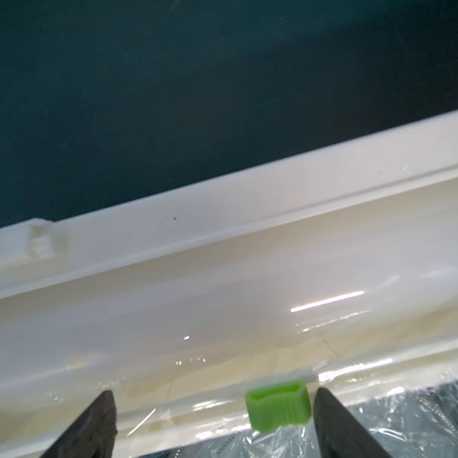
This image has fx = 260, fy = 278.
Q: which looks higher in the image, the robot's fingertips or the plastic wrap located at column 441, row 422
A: The robot's fingertips
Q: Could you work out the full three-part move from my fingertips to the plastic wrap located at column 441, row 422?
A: Right by 6.1 inches, down by 3.6 inches and forward by 1.6 inches
